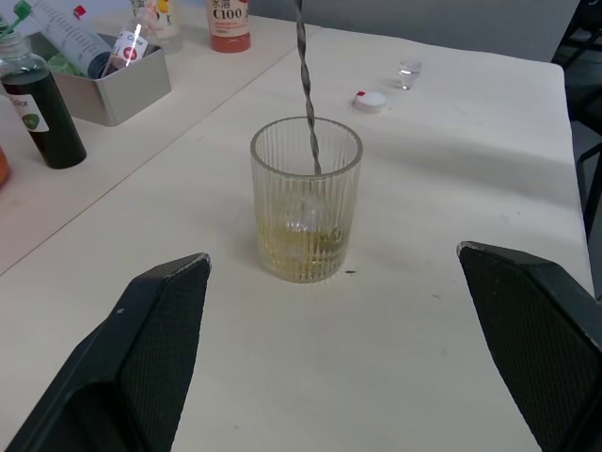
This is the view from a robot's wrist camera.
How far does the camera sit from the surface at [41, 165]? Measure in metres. Looking through the camera, the surface at [41, 165] is about 0.362 metres away.
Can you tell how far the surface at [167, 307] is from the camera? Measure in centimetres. Seen from the camera, the surface at [167, 307] lies at a depth of 7.2 centimetres.
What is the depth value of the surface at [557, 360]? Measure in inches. Along the camera's viewing axis, the surface at [557, 360] is 2.5 inches out.
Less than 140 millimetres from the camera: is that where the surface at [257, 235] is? Nope.
